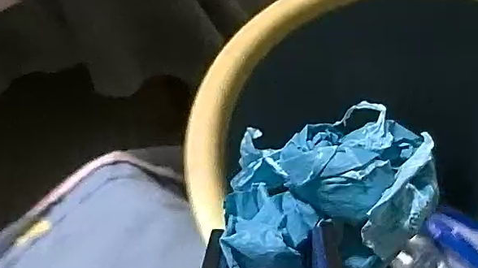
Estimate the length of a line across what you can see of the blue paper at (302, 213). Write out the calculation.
Physical size ≈ 5.8 cm
Edges: (225, 231), (436, 183)
Size in pixels = sqrt((436 - 225)^2 + (231 - 183)^2) = 216 px
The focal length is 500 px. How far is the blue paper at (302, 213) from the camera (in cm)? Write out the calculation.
Distance from the camera = focal length * physical size / size in pixels = 500 * 5.8 / 216 = 13.4 cm
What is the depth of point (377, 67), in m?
0.353
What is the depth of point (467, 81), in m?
0.359
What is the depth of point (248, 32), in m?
0.292
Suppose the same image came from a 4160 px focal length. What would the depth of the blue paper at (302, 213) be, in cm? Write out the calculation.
Distance from the camera = focal length * physical size / size in pixels = 4160 * 5.8 / 216 = 111.7 cm
